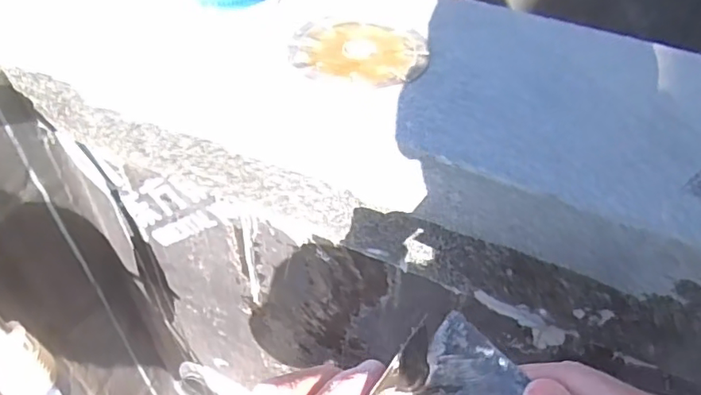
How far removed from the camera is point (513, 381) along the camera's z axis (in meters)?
0.243

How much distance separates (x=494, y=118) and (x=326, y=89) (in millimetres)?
119

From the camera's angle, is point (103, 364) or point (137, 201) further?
point (103, 364)

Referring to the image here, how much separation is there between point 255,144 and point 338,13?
129 millimetres

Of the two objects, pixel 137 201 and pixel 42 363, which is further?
pixel 137 201

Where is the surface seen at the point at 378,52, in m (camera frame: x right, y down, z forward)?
(0.021, -0.109, 0.429)

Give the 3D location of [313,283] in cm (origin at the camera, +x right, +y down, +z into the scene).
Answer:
(-3.9, 9.1, 60.0)

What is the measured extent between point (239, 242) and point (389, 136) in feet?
0.941

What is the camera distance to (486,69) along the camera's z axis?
0.425m

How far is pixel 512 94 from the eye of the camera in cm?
40.6

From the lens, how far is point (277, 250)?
0.586m

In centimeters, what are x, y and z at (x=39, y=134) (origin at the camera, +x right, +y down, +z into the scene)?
(-32.6, -6.6, 59.9)

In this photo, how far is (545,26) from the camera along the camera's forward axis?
0.468 m

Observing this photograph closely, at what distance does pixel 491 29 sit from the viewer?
0.460 m

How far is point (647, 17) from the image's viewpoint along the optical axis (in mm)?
1610

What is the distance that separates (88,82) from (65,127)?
97 mm

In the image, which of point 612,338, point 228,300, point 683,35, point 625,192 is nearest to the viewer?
point 625,192

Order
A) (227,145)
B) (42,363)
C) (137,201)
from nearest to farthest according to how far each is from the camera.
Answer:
(227,145), (42,363), (137,201)

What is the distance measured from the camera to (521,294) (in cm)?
43.3

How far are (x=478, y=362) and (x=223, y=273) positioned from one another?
0.477 metres

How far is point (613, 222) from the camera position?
33.4 cm

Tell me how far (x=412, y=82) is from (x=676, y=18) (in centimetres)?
151.7

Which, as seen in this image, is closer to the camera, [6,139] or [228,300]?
[6,139]
